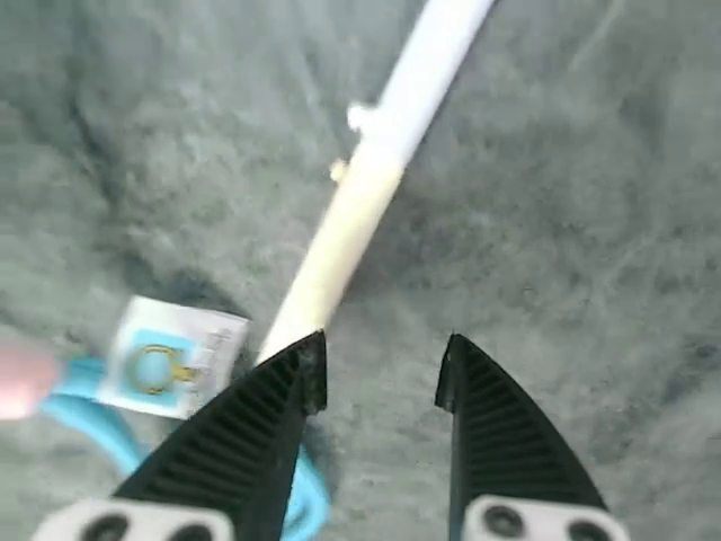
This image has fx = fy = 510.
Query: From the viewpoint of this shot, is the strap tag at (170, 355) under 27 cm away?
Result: yes
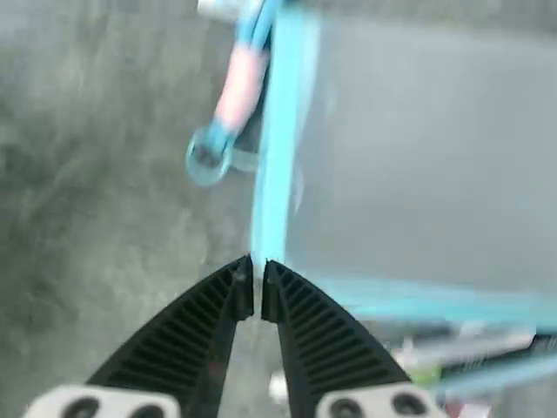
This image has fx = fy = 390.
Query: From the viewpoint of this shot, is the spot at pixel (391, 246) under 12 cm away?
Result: no
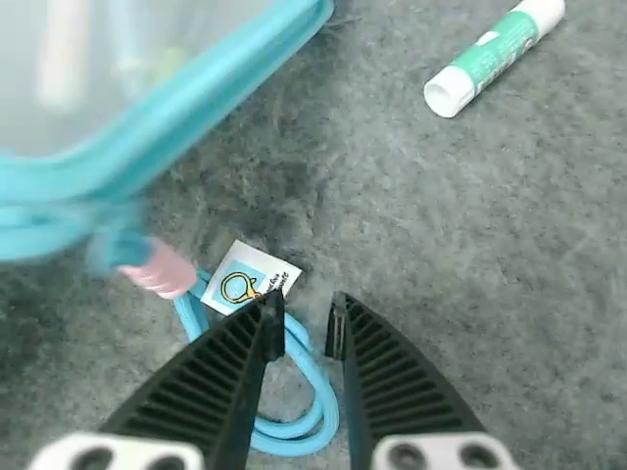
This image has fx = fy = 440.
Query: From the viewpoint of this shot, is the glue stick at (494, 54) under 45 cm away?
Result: yes
